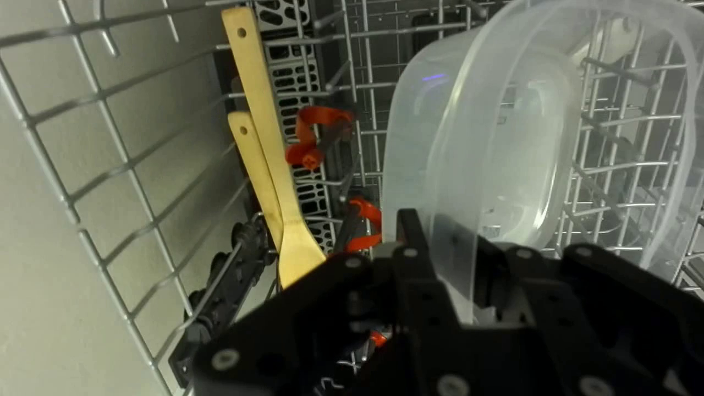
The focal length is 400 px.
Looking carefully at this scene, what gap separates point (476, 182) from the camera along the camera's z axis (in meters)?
0.137

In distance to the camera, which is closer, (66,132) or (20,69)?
(20,69)

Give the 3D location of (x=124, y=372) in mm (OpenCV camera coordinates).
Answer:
(-237, 179, 416)

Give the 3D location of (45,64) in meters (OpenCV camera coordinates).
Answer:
(-0.241, -0.105, 0.315)

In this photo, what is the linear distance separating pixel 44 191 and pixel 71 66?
0.106 metres

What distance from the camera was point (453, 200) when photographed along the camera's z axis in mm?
144

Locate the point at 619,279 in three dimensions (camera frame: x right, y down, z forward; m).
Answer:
(0.073, 0.022, 0.112)

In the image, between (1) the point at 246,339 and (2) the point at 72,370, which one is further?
(2) the point at 72,370

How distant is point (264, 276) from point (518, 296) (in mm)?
362

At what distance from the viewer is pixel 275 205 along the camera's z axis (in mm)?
390

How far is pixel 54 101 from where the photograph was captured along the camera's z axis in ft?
1.072

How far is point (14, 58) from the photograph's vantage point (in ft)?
0.957

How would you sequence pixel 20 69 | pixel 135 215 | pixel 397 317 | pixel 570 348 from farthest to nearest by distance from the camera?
pixel 135 215
pixel 20 69
pixel 397 317
pixel 570 348

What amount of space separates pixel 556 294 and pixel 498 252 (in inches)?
1.09

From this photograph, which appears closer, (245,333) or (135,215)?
(245,333)

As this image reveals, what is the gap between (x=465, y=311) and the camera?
0.435ft

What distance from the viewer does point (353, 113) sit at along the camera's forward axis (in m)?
0.326

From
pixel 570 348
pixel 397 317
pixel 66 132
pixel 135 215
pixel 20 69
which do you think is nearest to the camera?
pixel 570 348

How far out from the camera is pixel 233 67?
355 mm

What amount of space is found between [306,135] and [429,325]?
0.240 meters

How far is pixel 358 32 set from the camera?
1.062 ft

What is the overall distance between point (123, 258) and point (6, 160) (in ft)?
0.489

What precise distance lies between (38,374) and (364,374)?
36.5cm
